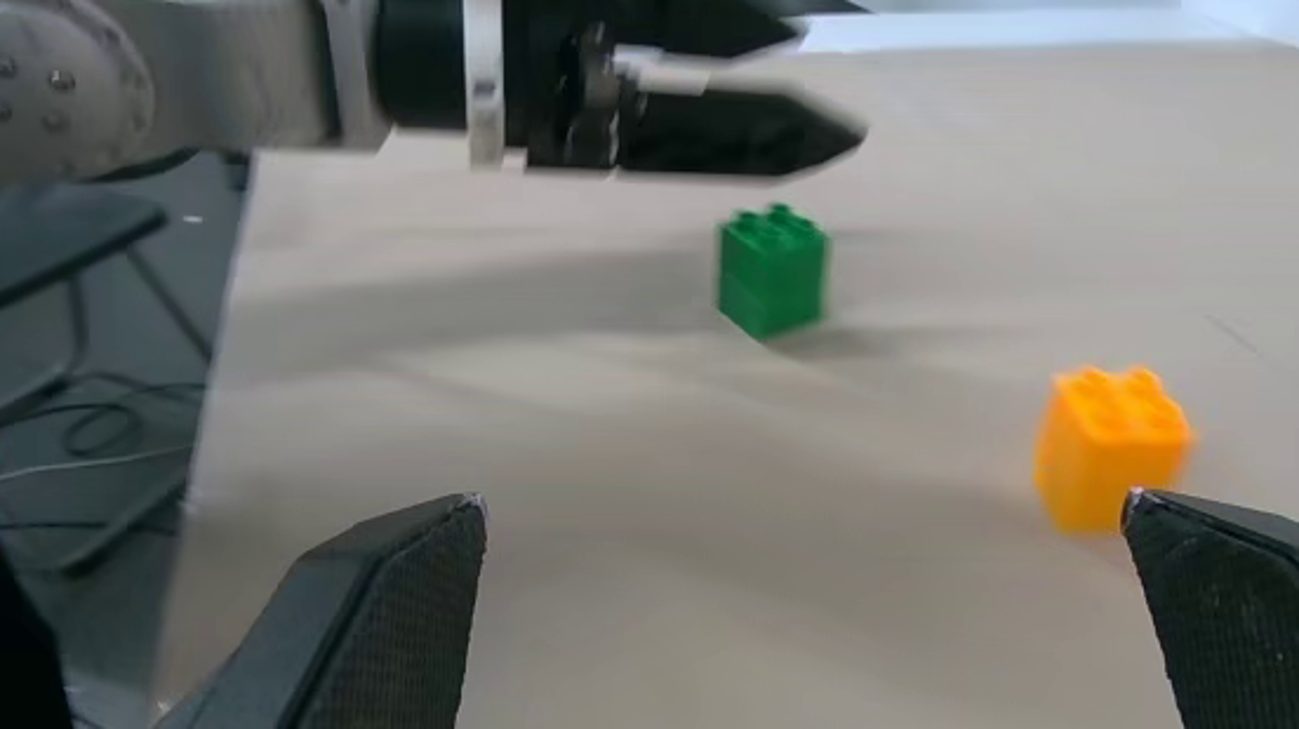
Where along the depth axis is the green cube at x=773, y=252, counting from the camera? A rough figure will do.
about 33 centimetres
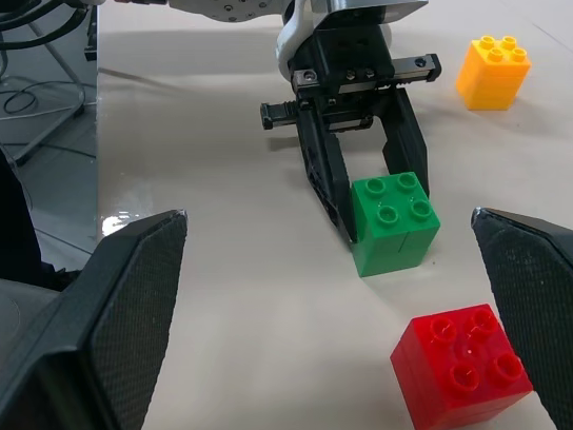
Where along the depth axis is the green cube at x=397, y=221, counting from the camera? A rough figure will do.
about 18 centimetres
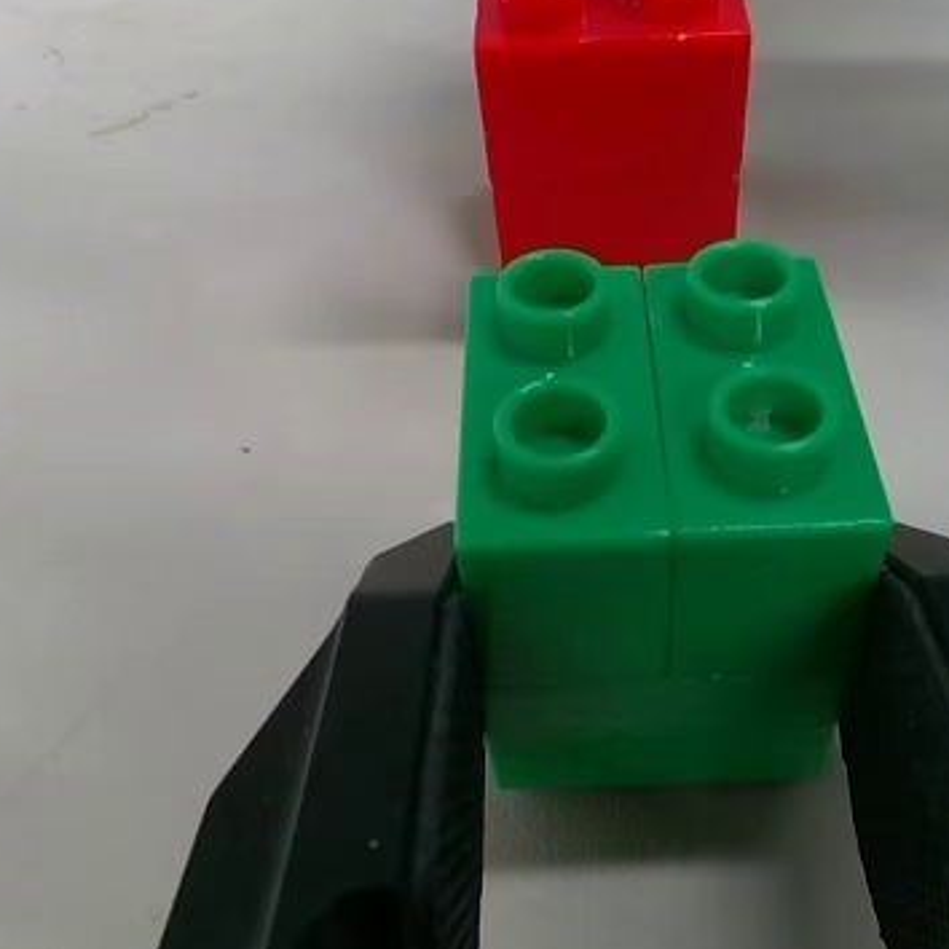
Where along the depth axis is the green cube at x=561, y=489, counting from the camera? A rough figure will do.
about 8 centimetres
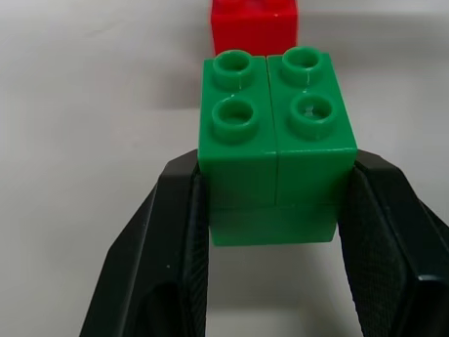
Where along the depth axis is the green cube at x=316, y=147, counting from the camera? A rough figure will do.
about 8 centimetres
